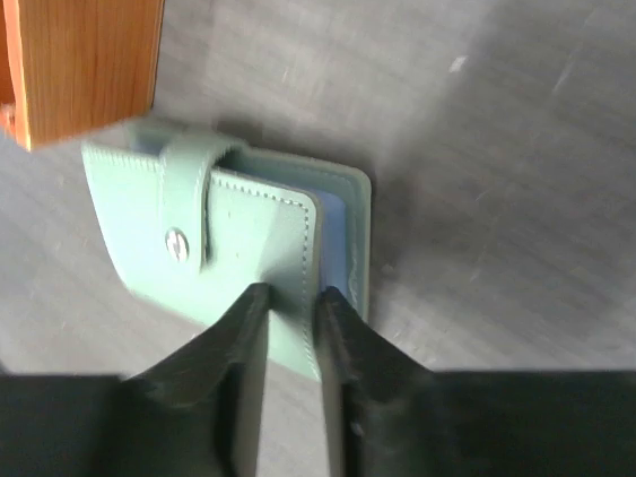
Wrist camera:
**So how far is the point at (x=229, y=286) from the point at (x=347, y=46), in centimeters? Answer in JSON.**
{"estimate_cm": 8.0}

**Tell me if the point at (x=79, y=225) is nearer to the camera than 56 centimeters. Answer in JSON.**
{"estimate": true}

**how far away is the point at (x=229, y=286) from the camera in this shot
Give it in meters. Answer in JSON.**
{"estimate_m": 0.156}

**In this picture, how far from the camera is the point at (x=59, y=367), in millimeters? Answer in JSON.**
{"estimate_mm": 372}

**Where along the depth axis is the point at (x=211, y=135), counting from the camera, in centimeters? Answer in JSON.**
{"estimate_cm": 14.9}

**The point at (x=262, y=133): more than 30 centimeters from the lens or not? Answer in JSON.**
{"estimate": false}

